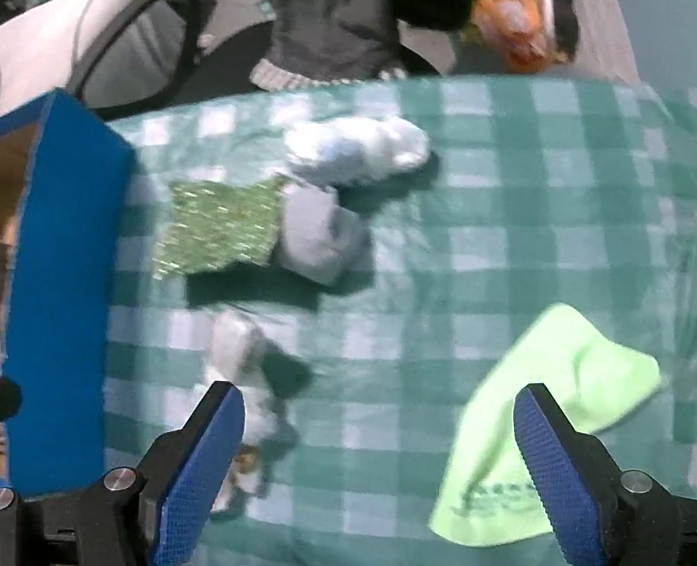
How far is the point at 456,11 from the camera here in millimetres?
445

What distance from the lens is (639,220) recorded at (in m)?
0.265

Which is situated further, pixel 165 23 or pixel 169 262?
pixel 165 23

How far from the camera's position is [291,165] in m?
0.296

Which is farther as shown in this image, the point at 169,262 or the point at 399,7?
the point at 399,7

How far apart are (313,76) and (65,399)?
525 mm

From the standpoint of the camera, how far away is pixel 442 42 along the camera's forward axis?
0.999 meters

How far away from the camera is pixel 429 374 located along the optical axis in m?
0.280

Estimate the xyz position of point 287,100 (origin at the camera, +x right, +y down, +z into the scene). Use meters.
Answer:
(-0.052, -0.152, 0.351)

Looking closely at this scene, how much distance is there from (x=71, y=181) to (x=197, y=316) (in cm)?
15.2

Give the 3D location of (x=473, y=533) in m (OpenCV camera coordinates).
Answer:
(0.074, 0.155, 0.239)

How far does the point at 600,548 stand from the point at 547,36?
86.2cm

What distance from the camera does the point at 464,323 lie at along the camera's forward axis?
0.282m

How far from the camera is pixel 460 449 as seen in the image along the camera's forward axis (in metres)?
0.259

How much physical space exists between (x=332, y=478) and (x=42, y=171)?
30.2 centimetres

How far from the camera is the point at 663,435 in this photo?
0.230 meters

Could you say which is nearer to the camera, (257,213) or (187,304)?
(257,213)
